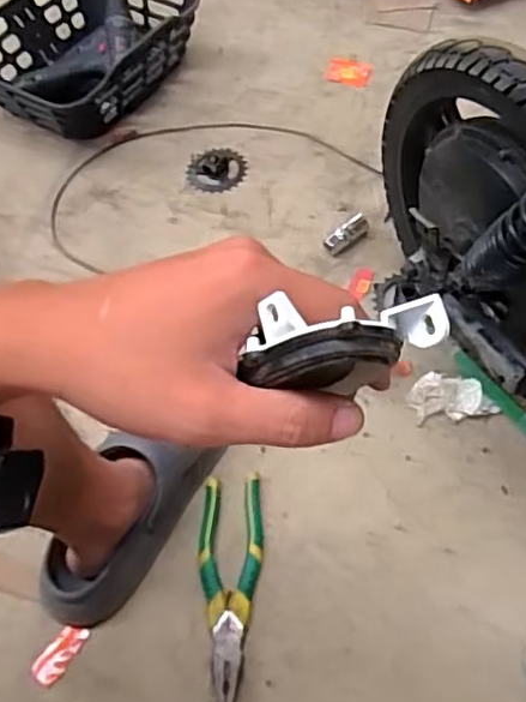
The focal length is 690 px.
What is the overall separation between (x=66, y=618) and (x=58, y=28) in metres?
0.904

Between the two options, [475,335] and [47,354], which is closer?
[47,354]

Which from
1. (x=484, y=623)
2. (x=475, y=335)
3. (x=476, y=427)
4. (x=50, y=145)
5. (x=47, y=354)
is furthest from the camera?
(x=50, y=145)

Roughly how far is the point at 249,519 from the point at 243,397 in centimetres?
53.5

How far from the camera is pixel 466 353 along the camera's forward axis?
821 millimetres

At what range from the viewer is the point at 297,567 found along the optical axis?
0.761 metres

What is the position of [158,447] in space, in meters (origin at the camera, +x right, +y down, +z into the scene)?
(-0.094, 0.083, 0.742)

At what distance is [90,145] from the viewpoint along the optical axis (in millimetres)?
1081

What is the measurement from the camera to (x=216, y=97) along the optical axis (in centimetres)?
109.8

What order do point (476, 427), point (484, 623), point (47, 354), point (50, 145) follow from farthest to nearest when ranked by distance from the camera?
1. point (50, 145)
2. point (476, 427)
3. point (484, 623)
4. point (47, 354)

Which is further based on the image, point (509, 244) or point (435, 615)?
point (435, 615)

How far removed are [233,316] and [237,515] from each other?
1.808ft

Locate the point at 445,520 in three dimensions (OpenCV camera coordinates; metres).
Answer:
(0.196, 0.168, 0.755)

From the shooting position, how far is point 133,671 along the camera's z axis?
74.3cm

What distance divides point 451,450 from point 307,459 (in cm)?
15.9

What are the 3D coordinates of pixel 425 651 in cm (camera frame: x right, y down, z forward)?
(16.1, 27.1, 71.4)

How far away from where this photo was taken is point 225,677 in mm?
715

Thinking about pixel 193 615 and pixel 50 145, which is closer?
pixel 193 615

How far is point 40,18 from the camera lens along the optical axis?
1139mm

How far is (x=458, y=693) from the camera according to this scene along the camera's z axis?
69.4 cm

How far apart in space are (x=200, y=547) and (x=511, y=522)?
1.036ft

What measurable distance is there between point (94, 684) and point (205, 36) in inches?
36.95

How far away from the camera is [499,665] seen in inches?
27.38
